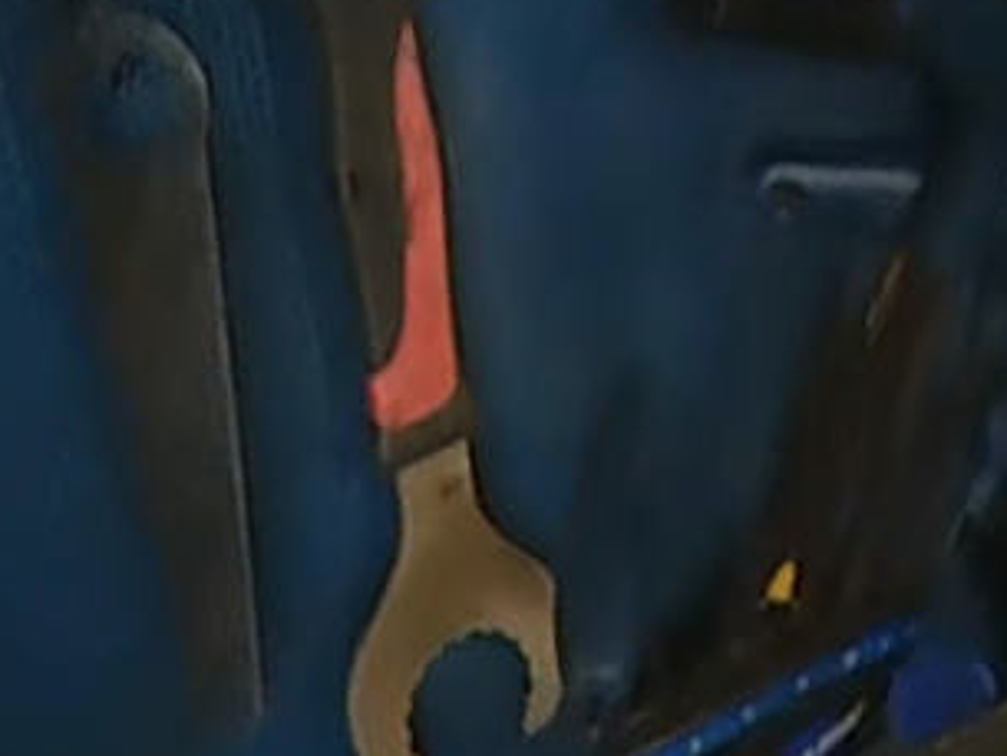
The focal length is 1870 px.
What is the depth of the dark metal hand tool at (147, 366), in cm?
47.1
